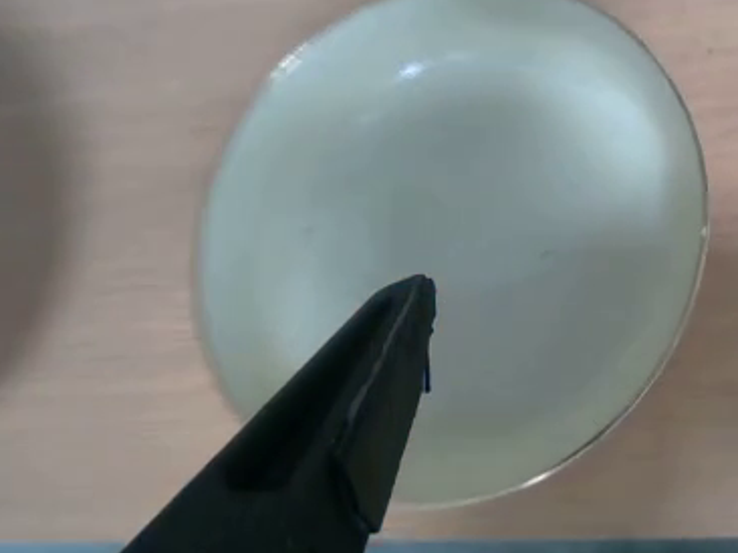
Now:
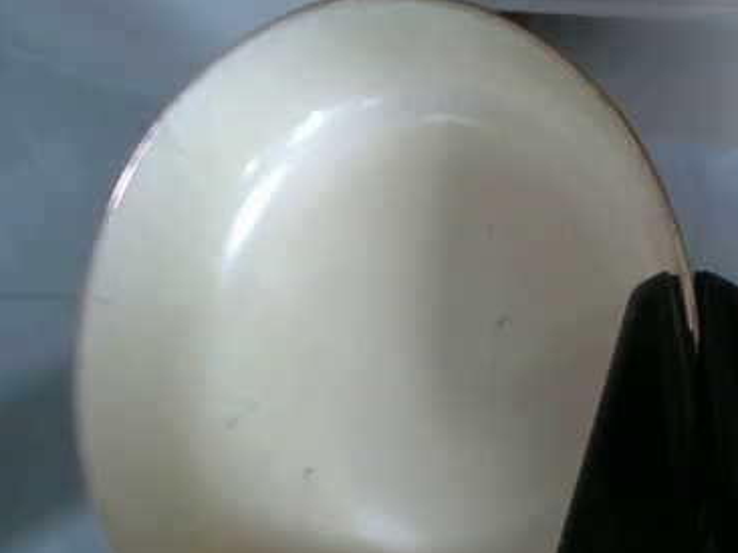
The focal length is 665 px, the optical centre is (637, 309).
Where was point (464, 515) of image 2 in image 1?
out of view
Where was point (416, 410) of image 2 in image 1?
out of view
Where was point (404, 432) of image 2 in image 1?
out of view
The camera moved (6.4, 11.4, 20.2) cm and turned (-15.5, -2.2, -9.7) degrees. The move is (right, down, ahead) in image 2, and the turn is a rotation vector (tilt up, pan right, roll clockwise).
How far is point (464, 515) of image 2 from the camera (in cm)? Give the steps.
In image 1: out of view, so can't triangulate
Estimated depth ~ 16.1 cm
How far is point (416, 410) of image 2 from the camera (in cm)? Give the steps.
In image 1: out of view, so can't triangulate
Estimated depth ~ 16.6 cm
